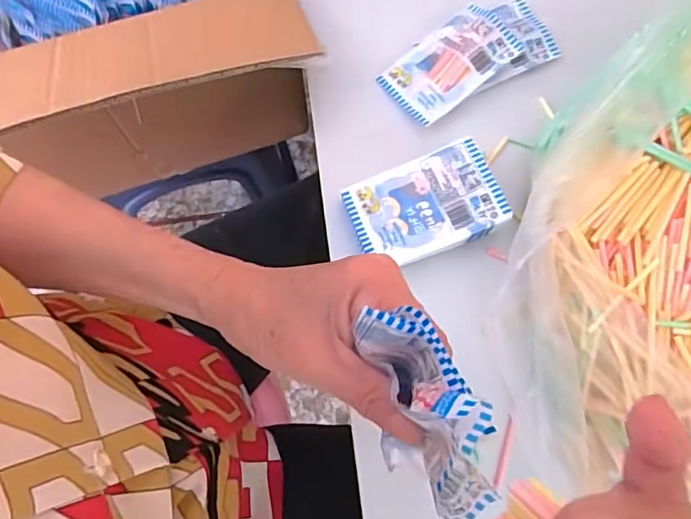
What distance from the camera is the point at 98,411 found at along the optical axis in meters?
0.26

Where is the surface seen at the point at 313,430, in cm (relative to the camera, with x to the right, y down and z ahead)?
(-3.4, 17.9, 57.5)

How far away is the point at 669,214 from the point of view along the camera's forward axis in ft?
1.15

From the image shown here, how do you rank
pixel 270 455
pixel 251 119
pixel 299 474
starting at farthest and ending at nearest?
pixel 251 119 → pixel 299 474 → pixel 270 455

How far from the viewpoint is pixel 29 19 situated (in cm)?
56.4

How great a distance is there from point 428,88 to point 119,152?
0.37 meters

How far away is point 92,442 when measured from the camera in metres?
0.25

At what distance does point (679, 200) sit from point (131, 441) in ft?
1.17

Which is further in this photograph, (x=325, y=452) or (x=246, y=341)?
(x=325, y=452)

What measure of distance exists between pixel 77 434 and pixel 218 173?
602mm

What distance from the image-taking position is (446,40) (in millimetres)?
450

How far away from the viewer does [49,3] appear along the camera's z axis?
0.57m

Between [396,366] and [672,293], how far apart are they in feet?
0.65

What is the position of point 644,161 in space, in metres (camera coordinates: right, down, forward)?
(0.200, -0.066, 0.367)

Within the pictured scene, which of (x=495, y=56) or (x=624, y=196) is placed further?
(x=495, y=56)

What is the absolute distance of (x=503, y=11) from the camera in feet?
1.52

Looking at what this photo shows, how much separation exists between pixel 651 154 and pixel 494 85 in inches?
5.42

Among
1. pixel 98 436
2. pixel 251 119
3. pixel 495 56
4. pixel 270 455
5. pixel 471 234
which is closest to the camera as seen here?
pixel 98 436

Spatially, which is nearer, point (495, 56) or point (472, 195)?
point (472, 195)

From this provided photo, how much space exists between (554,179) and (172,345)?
1.020ft

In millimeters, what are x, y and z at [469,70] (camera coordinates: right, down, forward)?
(99, -151, 438)

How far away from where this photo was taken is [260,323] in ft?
0.84

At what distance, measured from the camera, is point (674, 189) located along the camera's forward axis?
0.36 metres
